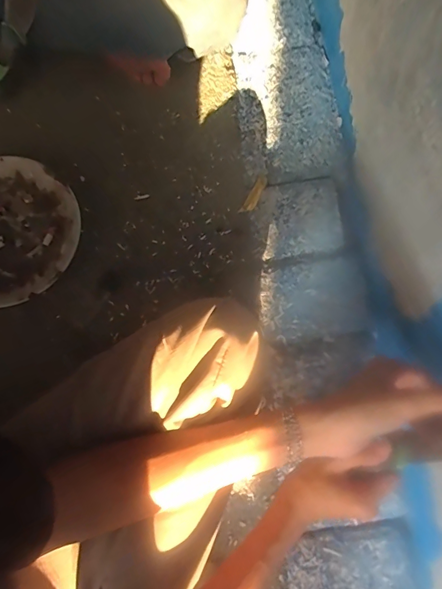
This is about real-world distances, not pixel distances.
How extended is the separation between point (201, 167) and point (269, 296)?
194mm

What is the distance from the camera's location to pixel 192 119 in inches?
21.50

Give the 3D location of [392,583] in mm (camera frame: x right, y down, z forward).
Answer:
(189, 318, 415)

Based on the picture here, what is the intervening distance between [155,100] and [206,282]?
261 mm

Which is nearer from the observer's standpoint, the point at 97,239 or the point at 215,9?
the point at 215,9

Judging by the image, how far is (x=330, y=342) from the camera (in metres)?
0.478

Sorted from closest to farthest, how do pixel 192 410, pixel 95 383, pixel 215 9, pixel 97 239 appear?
pixel 192 410, pixel 95 383, pixel 215 9, pixel 97 239

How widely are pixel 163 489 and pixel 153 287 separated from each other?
258 millimetres

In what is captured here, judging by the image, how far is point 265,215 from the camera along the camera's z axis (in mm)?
515

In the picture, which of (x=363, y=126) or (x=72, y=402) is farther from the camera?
(x=363, y=126)

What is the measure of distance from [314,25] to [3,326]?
0.594 meters

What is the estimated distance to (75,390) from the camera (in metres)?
0.362

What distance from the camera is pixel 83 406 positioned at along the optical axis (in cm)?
34.9

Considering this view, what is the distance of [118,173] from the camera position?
0.538 metres

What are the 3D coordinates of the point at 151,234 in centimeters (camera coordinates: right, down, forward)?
(-8.8, -7.7, 51.5)

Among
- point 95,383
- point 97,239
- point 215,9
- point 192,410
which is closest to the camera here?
point 192,410

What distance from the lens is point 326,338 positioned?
0.480 meters

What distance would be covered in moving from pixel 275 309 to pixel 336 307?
0.076m

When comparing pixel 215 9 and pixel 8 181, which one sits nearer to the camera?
pixel 215 9

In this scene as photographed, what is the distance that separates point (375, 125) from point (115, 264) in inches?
13.69

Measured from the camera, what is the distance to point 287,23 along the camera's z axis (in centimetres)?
57.5

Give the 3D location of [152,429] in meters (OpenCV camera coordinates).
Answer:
(-0.057, 0.115, 0.332)

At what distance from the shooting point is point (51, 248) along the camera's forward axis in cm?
50.3
